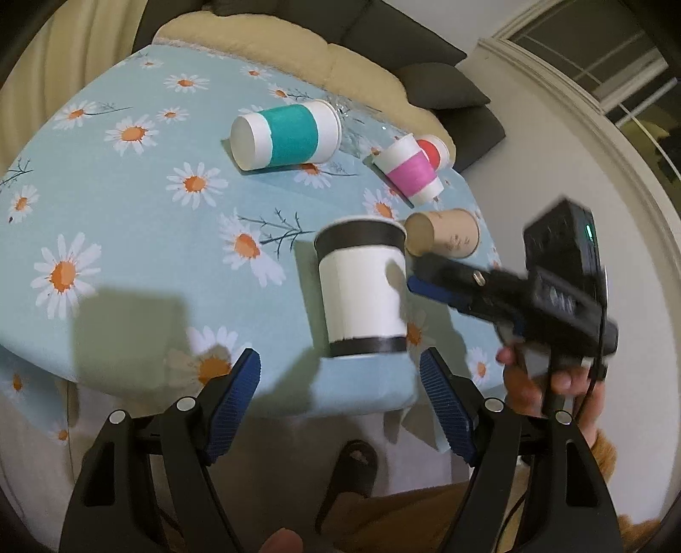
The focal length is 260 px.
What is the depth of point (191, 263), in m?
0.165
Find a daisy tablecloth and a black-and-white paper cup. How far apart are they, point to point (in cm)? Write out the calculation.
Daisy tablecloth: at (128, 221), depth ≈ 14.4 cm
Black-and-white paper cup: at (362, 289), depth ≈ 16.7 cm
Offset across the image ≈ 18.0 cm
Depth offset = 16.7 - 14.4 = 2.3 cm
Straight-line distance = sqrt(offset across the image^2 + depth offset^2) = sqrt(18.0^2 + 2.3^2) = 18.1 cm
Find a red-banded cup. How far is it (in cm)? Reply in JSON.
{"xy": [432, 151], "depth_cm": 37.3}
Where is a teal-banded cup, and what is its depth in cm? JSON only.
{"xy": [285, 136], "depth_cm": 20.1}
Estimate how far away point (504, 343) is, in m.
0.365
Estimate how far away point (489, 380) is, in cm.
30.5
